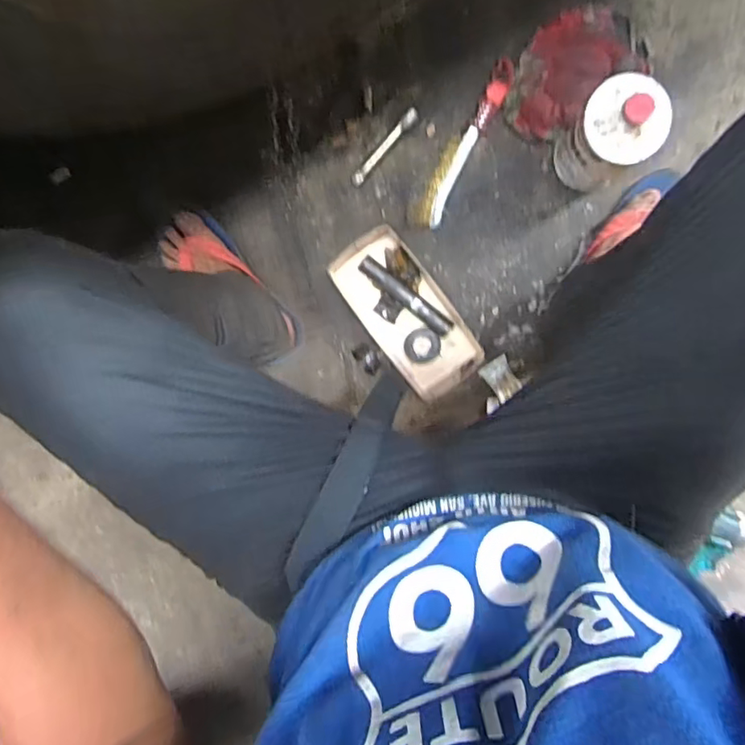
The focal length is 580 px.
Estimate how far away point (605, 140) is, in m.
0.636
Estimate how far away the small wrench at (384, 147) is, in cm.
80.2
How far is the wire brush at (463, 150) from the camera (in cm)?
78.5
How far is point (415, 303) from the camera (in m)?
0.797
